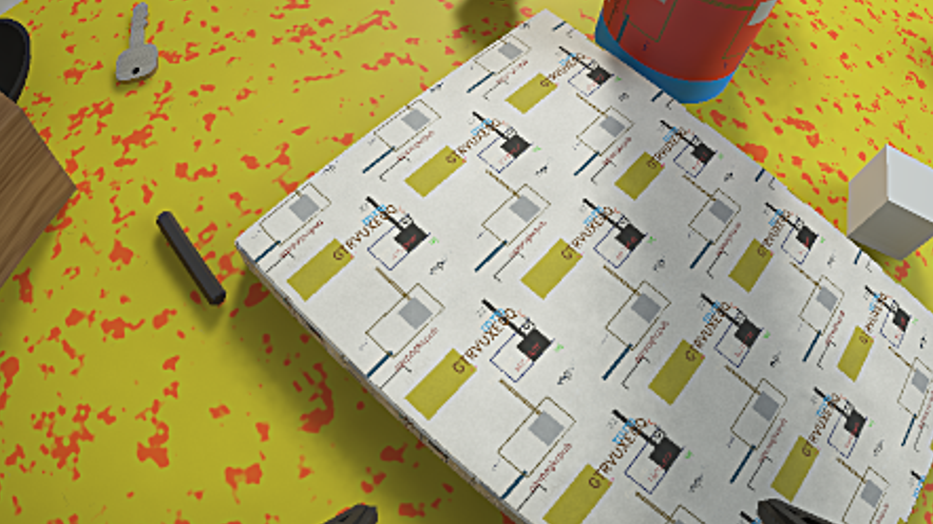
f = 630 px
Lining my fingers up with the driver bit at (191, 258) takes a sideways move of 12.3 centimetres left.
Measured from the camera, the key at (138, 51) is 22.3 centimetres away.
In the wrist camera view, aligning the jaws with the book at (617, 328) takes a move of 1.6 centimetres right and 4.4 centimetres up.
